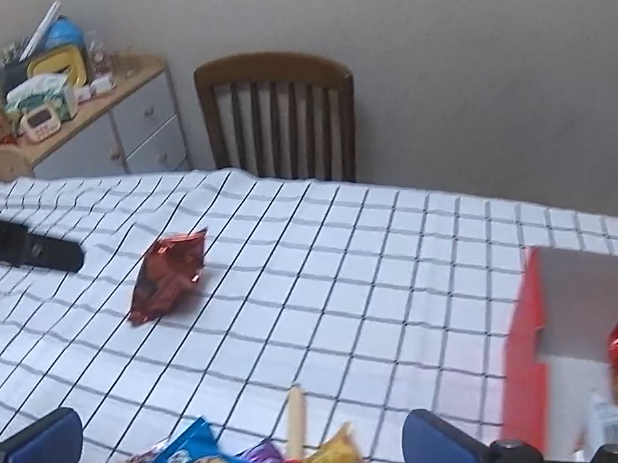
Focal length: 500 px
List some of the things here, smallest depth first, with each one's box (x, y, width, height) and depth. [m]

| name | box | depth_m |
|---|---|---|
| beige stick | [285, 385, 22, 75] | 0.375 |
| red snack packet | [129, 230, 77, 95] | 0.470 |
| white digital timer | [19, 103, 42, 40] | 0.910 |
| white drawer cabinet | [33, 115, 93, 65] | 1.011 |
| white drawer cabinet | [111, 73, 66, 84] | 1.160 |
| brown wooden chair | [194, 53, 162, 129] | 1.224 |
| white drawer cabinet | [126, 116, 61, 58] | 1.284 |

